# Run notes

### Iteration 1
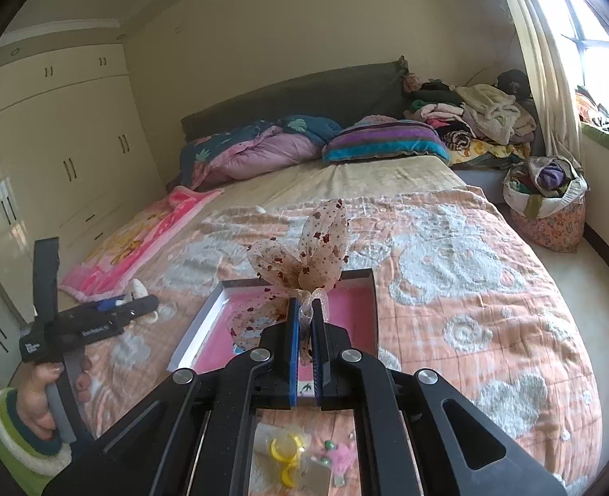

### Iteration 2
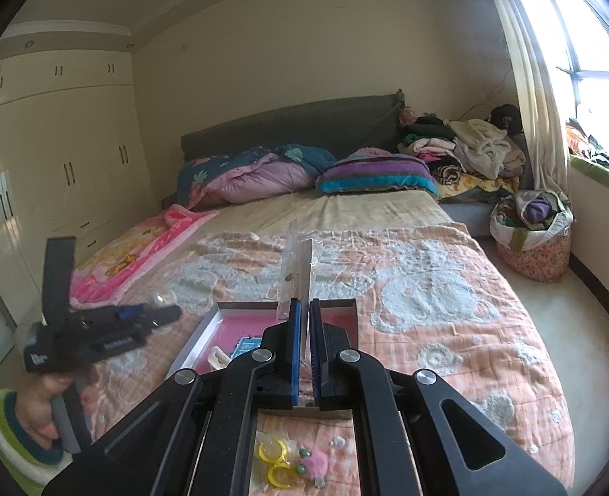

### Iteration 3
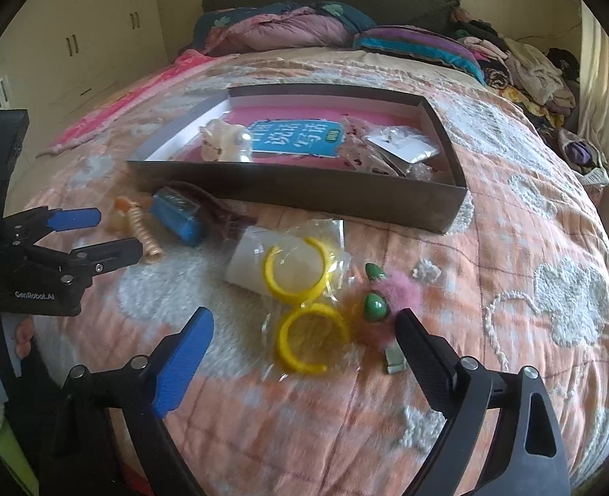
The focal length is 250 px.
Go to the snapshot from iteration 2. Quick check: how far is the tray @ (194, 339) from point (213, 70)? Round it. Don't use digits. two hundred sixty-four centimetres
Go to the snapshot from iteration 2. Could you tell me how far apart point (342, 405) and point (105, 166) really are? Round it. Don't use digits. two hundred ninety-seven centimetres
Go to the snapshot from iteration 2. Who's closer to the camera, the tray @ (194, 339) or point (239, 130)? the tray @ (194, 339)
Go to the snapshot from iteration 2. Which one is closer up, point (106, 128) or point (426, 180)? point (426, 180)
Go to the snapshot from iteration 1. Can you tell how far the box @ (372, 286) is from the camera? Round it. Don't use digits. thirty-nine centimetres
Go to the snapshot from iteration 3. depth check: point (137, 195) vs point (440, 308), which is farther point (137, 195)
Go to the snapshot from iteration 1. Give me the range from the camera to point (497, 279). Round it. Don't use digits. thirty-three centimetres
